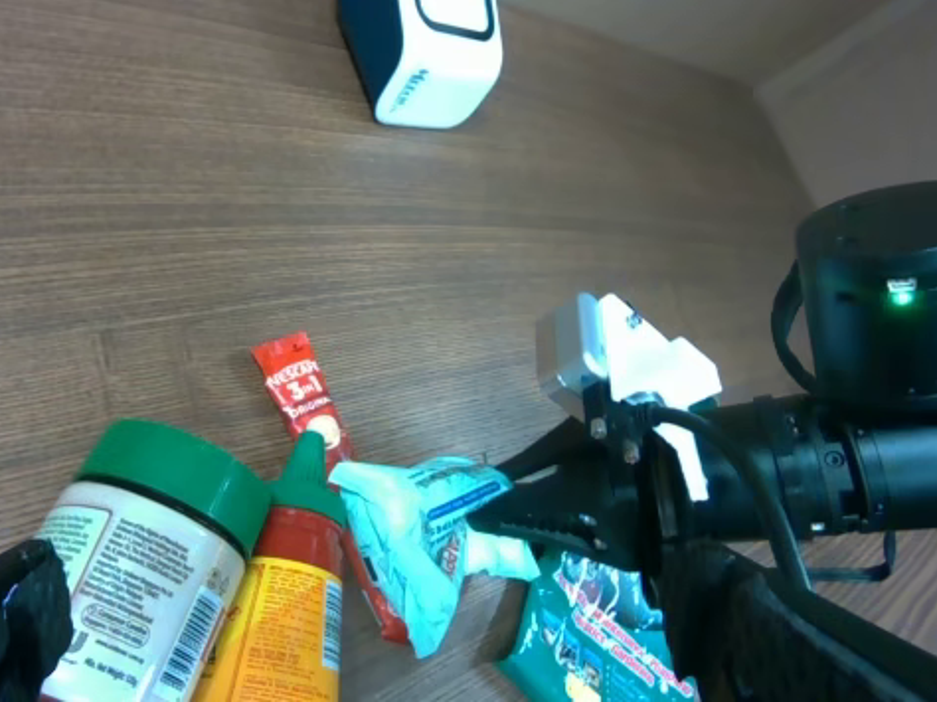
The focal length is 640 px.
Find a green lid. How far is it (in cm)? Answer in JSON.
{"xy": [147, 453], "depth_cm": 20.5}
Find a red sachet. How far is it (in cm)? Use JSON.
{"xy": [297, 386], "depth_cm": 30.6}
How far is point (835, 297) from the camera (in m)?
0.21
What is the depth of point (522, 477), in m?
0.30
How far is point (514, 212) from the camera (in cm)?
46.9
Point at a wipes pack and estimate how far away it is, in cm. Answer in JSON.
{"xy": [410, 503], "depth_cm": 27.0}
